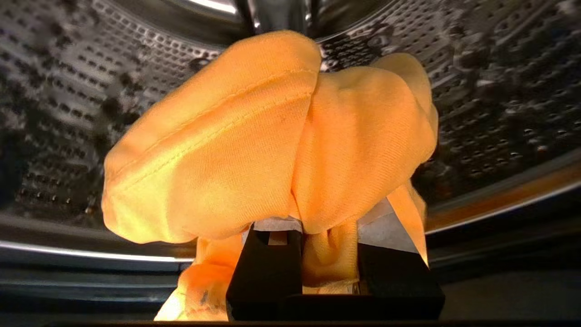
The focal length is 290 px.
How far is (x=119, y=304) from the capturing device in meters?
0.174

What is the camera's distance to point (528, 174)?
152 mm

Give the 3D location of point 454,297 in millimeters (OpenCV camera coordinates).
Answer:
(85, 69, 151)

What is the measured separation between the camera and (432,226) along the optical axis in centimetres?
17.1

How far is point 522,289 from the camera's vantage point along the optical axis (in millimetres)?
135

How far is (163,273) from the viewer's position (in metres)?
0.193

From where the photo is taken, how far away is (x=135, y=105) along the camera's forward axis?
13.70 inches

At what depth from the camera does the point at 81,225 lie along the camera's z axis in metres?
0.196

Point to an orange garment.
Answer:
(254, 136)

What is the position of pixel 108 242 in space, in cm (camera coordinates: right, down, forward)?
(-12.0, 5.1, 19.2)

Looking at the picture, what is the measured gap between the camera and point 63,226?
7.47 inches
